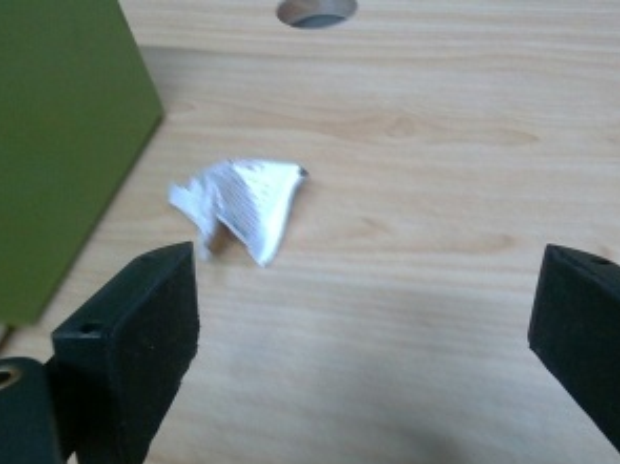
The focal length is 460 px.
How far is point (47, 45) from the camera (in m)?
0.154
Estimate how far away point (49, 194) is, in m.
0.162
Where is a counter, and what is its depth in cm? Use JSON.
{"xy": [463, 158], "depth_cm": 19.5}
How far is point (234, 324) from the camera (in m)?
0.157
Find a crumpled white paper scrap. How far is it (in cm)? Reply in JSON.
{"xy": [242, 206], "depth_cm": 17.1}
